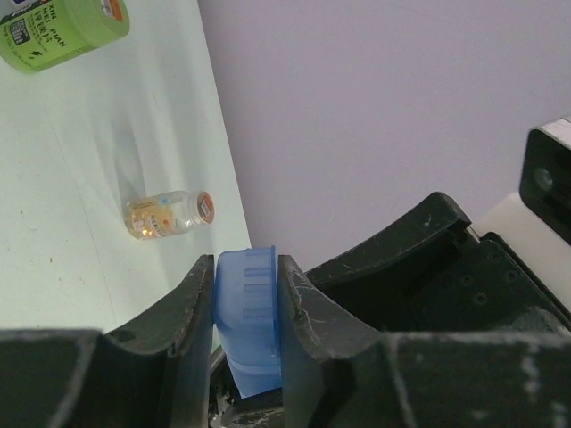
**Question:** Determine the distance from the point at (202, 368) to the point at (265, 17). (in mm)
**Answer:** 841 millimeters.

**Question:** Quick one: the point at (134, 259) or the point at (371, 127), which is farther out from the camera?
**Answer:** The point at (371, 127).

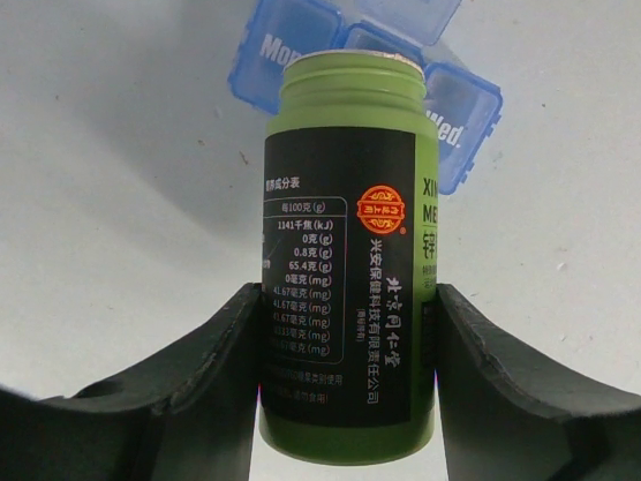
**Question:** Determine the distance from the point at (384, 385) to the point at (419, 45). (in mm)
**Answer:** 119 millimeters.

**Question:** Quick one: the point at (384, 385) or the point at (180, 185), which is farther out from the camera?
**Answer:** The point at (180, 185).

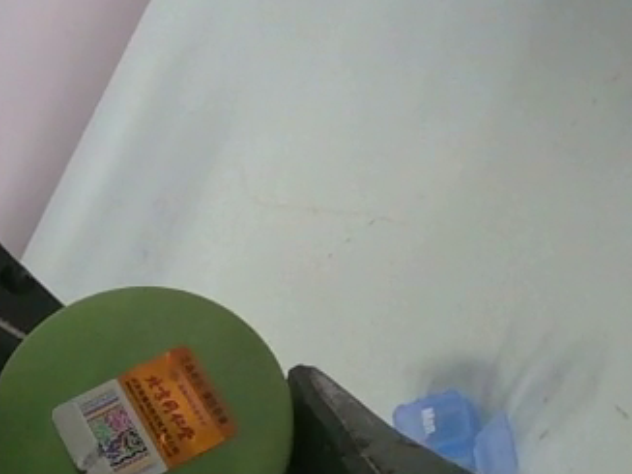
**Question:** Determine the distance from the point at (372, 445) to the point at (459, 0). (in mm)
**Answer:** 526 millimeters.

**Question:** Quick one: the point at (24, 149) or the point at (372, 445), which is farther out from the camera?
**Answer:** The point at (24, 149).

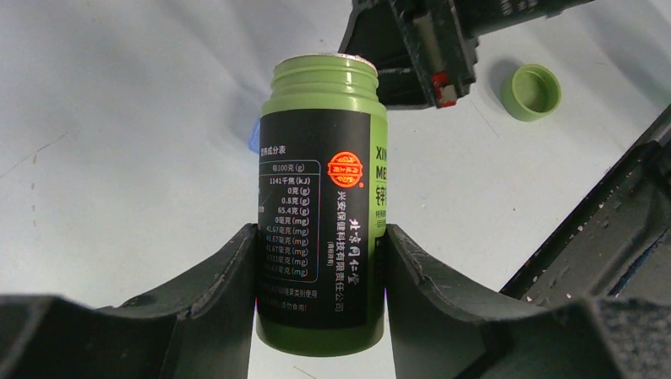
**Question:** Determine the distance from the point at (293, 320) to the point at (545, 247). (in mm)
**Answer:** 282 millimeters.

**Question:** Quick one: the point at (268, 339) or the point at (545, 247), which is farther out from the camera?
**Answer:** The point at (545, 247).

